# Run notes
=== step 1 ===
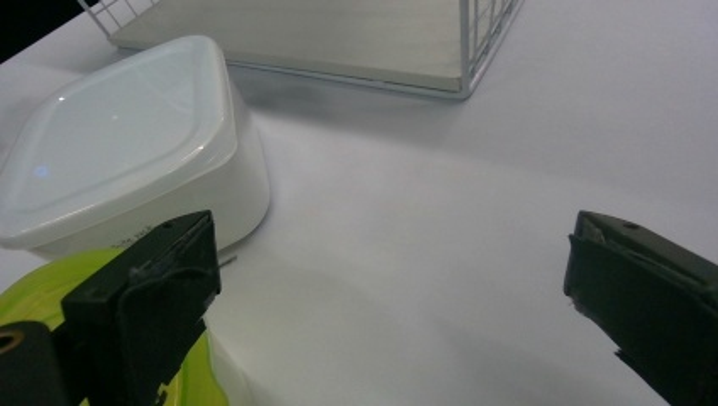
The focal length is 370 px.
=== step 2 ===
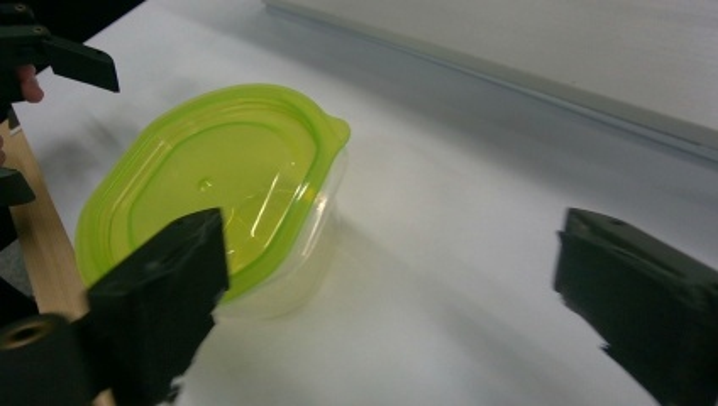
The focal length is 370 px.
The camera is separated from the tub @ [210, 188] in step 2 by 14.9 centimeters.
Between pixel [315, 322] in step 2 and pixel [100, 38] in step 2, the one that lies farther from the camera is pixel [100, 38] in step 2.
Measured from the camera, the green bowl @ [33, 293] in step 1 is 12.1 centimeters away.
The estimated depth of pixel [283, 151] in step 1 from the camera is 23.6 centimeters.
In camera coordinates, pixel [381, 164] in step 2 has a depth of 20.3 centimeters.
